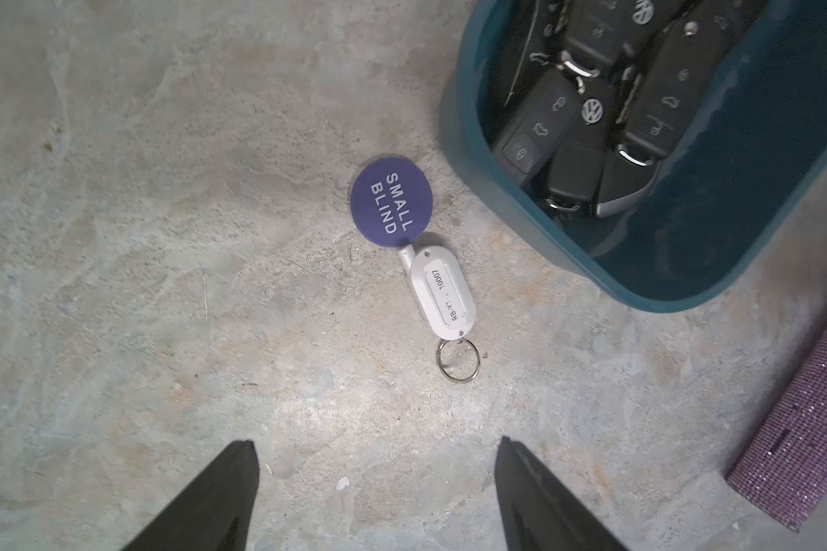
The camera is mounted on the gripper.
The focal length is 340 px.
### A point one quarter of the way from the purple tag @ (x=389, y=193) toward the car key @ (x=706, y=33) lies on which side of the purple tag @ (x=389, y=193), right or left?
Right

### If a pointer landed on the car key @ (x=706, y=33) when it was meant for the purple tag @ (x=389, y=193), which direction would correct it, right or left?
Left

